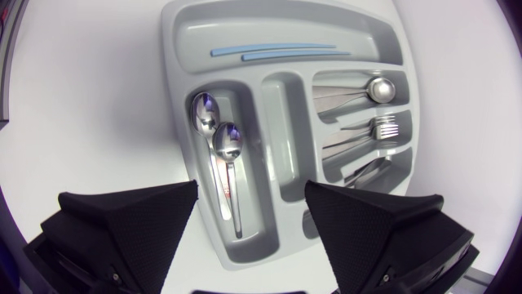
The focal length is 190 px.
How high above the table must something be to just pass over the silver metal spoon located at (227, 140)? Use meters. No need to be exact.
0.02 m.
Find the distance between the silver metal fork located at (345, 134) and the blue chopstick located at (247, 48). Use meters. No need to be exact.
0.17 m.
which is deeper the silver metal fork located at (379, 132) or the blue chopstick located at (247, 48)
The silver metal fork.
